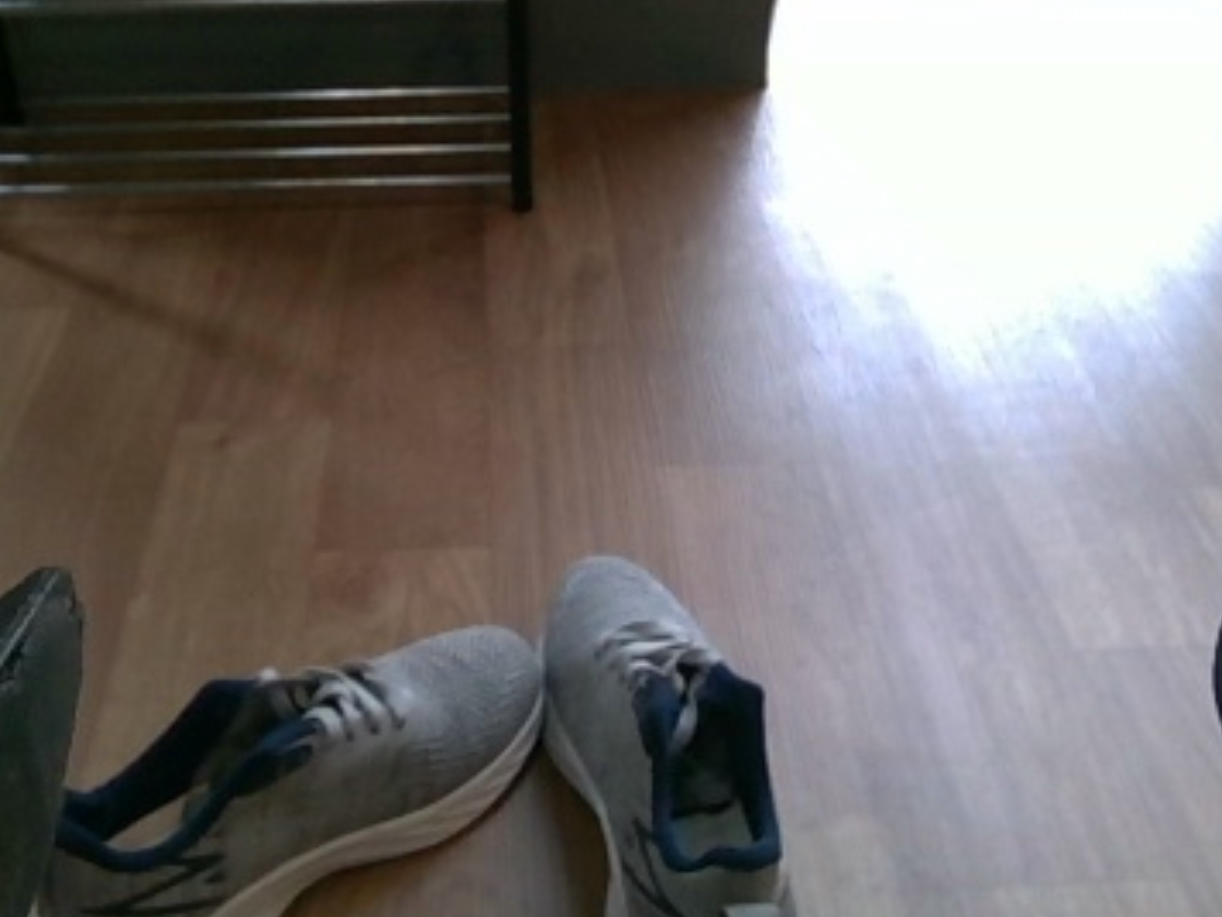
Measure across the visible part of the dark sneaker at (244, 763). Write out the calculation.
Real size: about 10.0 cm
Opposite edges: (198, 695), (322, 877)
Size in pixels = sqrt((322 - 198)^2 + (877 - 695)^2) = 220 px
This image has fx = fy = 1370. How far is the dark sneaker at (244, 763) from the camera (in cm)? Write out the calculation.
Distance from the camera = focal length * real size / size in pixels = 1370 * 10.0 / 220 = 62.3 cm
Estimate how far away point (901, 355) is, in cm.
97.6
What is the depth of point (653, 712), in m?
0.569
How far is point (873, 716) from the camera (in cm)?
71.5
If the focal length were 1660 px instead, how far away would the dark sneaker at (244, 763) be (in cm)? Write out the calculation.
Distance from the camera = focal length * real size / size in pixels = 1660 * 10.0 / 220 = 75.5 cm
